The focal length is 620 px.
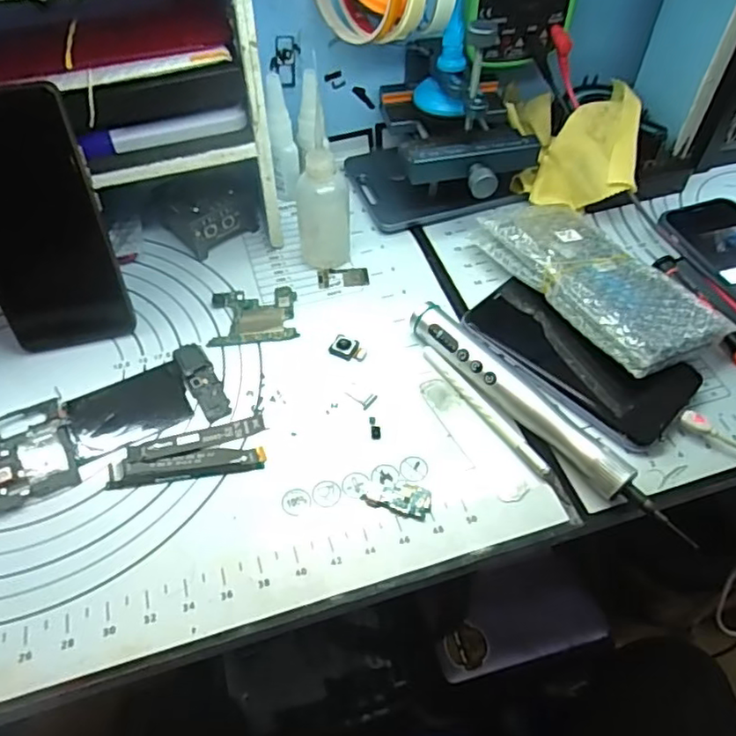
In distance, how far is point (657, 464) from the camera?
37.1 centimetres

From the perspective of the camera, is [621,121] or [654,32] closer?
[621,121]

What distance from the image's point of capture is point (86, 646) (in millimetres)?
308

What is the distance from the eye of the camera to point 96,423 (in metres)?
0.388

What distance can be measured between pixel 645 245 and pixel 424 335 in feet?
0.695

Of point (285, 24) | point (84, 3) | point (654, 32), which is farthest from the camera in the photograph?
point (654, 32)

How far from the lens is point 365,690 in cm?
73.6

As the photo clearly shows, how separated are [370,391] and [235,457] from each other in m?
0.095

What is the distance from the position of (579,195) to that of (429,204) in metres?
0.120

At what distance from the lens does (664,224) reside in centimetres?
49.3

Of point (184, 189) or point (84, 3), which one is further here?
point (184, 189)

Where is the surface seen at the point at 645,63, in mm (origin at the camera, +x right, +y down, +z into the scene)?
(242, -265, 536)

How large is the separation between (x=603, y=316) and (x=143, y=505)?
30.1cm

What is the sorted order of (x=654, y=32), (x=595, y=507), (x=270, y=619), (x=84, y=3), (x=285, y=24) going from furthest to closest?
(x=654, y=32) > (x=285, y=24) > (x=84, y=3) > (x=595, y=507) > (x=270, y=619)

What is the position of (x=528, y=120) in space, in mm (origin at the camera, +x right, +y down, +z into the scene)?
(134, -206, 513)

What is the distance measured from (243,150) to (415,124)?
0.155m

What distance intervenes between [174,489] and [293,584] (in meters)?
0.091

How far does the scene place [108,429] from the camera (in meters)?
0.386

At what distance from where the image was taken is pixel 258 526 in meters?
0.347

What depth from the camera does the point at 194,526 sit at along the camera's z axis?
347mm

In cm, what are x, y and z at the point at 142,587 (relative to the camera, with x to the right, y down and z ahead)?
(-11.9, 11.6, 32.6)

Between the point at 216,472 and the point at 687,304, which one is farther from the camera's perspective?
the point at 687,304

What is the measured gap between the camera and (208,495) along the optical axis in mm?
360
